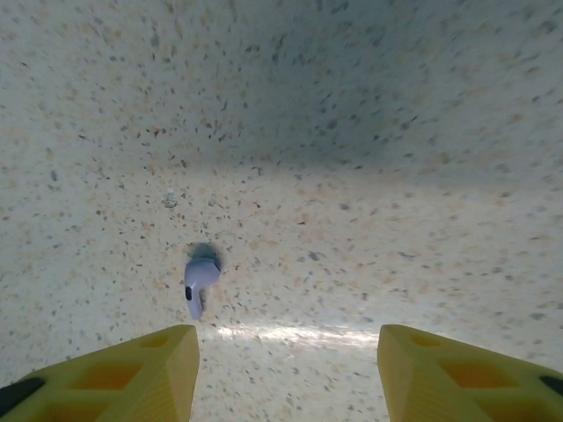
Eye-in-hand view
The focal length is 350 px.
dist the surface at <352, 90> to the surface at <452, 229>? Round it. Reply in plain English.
They're about 7cm apart.
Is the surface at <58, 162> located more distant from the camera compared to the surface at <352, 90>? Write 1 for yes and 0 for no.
1
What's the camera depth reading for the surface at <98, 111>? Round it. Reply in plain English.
16cm, roughly.
